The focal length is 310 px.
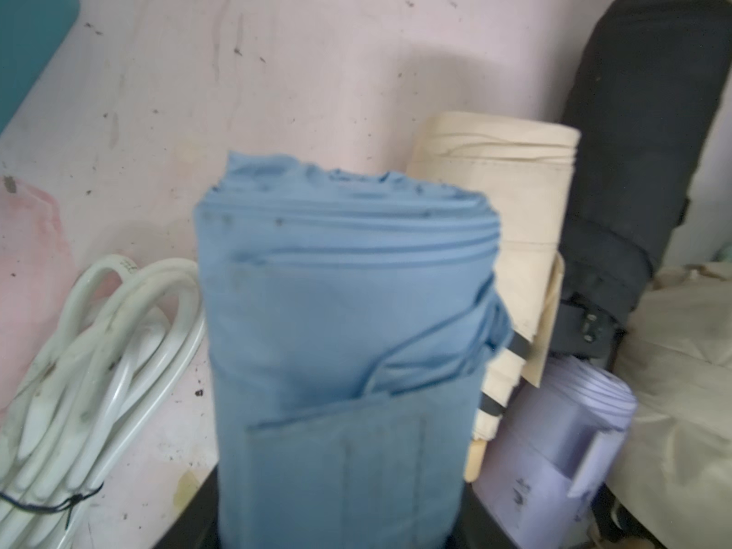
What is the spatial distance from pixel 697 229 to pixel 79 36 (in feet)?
1.117

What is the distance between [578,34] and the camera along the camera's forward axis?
0.555ft

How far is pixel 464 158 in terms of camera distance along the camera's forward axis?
0.111m

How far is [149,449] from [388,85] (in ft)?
0.632

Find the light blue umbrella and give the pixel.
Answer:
(341, 308)

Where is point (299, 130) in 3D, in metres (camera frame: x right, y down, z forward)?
(-0.030, -0.061, 0.134)

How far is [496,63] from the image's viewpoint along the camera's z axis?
0.518 ft

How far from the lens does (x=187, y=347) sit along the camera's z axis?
124 mm

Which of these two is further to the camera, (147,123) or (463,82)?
(463,82)

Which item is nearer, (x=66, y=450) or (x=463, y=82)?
(x=66, y=450)

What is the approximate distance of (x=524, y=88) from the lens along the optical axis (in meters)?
0.164

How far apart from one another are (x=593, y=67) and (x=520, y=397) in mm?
143

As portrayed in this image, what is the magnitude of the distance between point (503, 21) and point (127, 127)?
178 mm

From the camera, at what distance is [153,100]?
0.114 metres

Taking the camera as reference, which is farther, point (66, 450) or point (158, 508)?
point (158, 508)

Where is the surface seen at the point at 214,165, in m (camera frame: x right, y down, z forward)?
(-0.065, -0.044, 0.125)

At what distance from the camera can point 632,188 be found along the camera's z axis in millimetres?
140

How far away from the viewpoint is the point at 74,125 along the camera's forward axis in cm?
10.7
